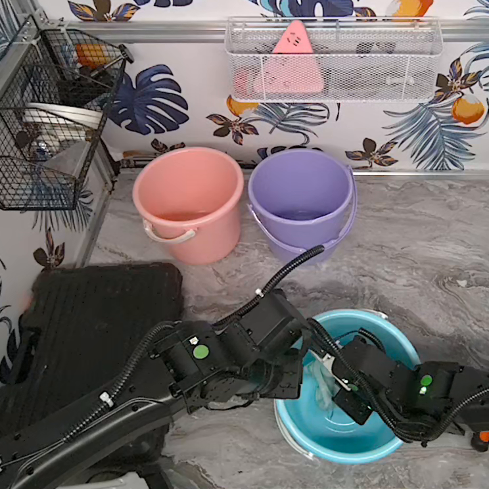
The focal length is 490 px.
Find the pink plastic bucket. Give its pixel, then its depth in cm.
(192, 188), 108.2 cm
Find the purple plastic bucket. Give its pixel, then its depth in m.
(315, 192), 1.100 m
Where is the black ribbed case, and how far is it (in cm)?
(83, 326), 89.3 cm
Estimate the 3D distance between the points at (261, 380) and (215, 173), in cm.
52.9
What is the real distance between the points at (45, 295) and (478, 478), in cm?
84.1
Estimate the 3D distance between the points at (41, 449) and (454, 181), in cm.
105.2
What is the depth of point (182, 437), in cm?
84.5
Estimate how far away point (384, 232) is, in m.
1.134
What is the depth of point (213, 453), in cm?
82.7
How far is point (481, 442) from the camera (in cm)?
81.4
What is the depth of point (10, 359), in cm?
88.9
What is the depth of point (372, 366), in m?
0.620
